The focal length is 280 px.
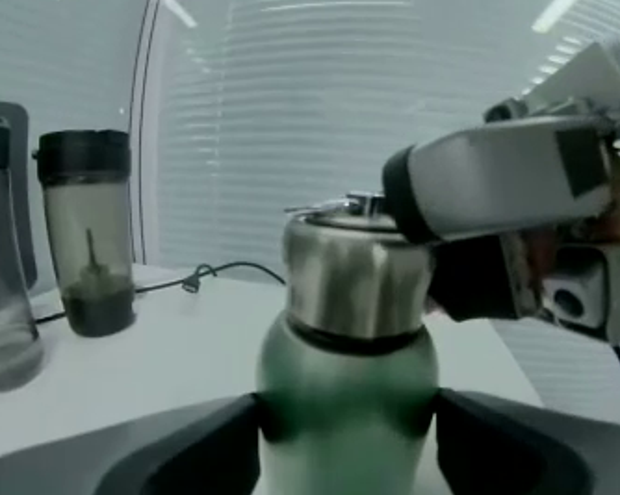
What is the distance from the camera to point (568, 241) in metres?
0.103

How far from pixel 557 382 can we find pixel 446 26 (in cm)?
62.5

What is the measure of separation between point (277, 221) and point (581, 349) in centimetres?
58.0

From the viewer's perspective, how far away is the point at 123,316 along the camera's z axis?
0.263m

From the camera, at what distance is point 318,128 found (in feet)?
1.377

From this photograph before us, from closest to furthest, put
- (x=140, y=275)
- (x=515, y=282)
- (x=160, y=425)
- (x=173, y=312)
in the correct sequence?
(x=160, y=425) < (x=515, y=282) < (x=173, y=312) < (x=140, y=275)

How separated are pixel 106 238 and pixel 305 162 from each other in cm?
29.6

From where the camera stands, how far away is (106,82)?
409 mm

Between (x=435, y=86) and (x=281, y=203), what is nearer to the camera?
(x=435, y=86)

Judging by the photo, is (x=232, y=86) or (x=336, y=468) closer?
(x=336, y=468)

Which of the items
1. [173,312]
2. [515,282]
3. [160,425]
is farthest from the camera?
[173,312]

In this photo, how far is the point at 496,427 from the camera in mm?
67

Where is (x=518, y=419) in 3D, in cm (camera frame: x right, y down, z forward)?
(6.6, 5.5, 6.6)

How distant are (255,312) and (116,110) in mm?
455

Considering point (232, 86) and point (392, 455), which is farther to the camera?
point (232, 86)

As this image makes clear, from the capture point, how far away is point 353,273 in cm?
8.2

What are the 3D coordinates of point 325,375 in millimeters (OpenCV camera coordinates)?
(5, 42, 87)

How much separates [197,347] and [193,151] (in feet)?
1.237

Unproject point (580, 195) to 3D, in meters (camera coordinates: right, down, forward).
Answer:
(0.063, -0.013, 0.048)

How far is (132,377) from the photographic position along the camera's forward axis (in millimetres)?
196

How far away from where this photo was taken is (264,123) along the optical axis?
0.443 meters

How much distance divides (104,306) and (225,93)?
0.387 m

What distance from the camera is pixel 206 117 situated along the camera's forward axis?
1.541 ft
